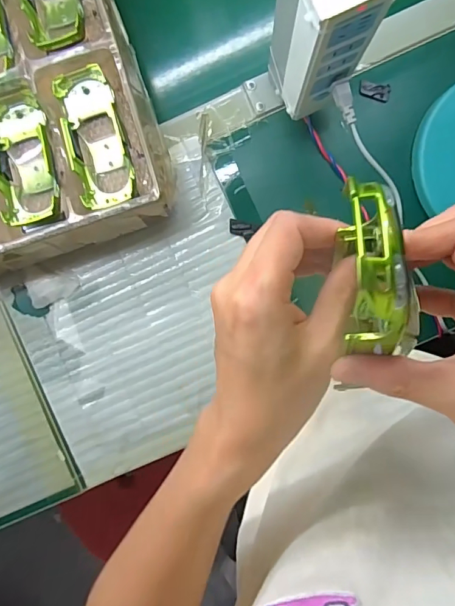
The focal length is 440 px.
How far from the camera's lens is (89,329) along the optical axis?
0.508 m

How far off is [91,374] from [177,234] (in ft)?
0.603

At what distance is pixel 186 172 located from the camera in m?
0.481

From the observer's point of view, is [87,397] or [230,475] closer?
[230,475]

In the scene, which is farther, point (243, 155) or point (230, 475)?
point (243, 155)

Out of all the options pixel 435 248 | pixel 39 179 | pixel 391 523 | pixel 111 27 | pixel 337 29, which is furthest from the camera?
pixel 39 179

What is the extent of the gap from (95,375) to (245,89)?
0.361 metres

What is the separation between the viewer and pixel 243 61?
475 mm

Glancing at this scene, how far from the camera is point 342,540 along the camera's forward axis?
0.756 ft

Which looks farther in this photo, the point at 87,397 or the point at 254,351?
the point at 87,397

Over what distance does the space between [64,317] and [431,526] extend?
0.409 meters

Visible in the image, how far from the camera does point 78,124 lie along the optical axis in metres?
0.420

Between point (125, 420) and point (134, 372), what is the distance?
0.174ft

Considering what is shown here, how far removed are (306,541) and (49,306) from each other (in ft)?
1.240

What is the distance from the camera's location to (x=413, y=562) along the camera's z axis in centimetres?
21.4

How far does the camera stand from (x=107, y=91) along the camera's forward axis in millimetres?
414

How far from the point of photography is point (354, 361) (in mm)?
184

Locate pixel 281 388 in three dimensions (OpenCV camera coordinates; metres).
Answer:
(0.023, 0.036, 0.195)

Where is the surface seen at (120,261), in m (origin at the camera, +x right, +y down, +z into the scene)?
(-0.119, -0.049, 0.496)

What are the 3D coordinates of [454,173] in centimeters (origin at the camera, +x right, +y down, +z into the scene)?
(24.1, -13.9, 45.3)

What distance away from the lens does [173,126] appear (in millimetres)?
477

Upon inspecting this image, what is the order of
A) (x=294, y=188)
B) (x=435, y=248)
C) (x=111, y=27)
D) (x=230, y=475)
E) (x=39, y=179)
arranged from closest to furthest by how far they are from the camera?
1. (x=435, y=248)
2. (x=230, y=475)
3. (x=111, y=27)
4. (x=39, y=179)
5. (x=294, y=188)
